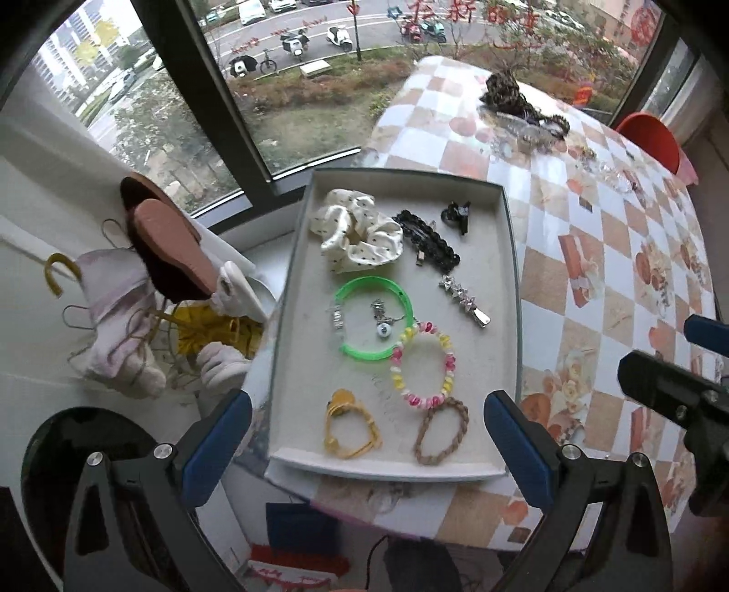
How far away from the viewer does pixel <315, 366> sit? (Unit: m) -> 0.257 meters
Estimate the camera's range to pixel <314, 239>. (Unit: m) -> 0.290 meters
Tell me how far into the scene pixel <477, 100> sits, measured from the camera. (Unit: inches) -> 14.2 inches
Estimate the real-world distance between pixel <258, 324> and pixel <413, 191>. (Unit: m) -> 0.699 meters
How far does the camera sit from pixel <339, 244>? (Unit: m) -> 0.241 meters
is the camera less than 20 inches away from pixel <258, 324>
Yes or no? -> No
